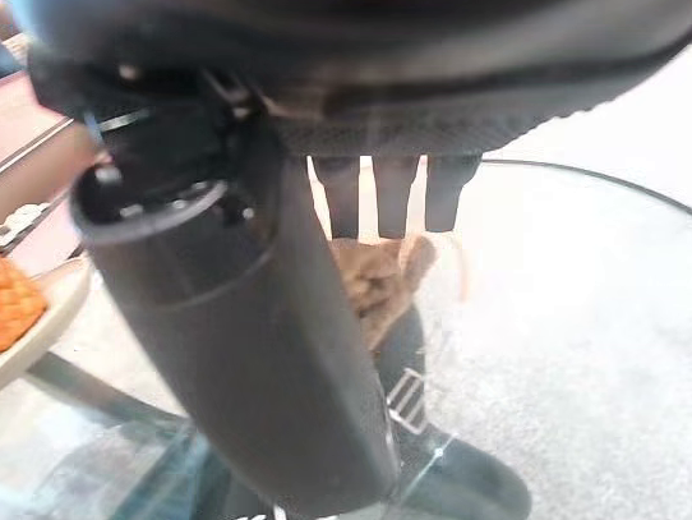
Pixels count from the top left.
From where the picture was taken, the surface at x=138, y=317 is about 6 cm away.
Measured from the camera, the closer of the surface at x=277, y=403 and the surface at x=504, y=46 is the surface at x=504, y=46.
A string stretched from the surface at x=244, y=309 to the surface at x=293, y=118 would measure 3 cm.
